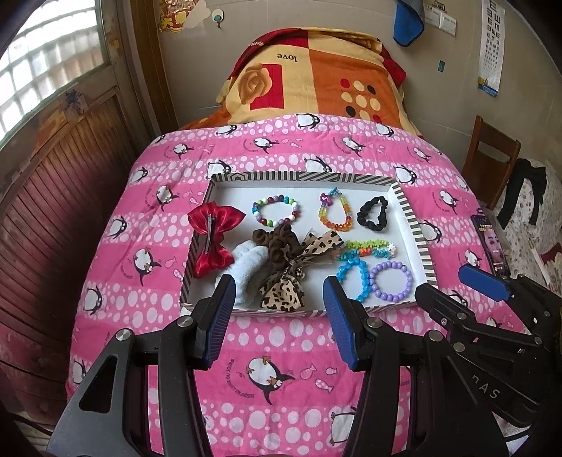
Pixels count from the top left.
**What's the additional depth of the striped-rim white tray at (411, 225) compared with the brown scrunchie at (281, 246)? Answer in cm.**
4.1

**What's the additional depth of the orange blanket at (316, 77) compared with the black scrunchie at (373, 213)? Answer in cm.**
12.4

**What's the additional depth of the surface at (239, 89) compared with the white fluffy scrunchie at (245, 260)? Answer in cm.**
24.7

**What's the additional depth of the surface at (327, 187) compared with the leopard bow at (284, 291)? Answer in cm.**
13.6

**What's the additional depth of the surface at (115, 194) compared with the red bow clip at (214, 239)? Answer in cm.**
23.2

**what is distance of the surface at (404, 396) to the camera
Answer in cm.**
17.4

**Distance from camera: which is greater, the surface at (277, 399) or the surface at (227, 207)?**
surface at (227, 207)

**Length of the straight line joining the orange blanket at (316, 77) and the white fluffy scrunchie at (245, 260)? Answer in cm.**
51.1

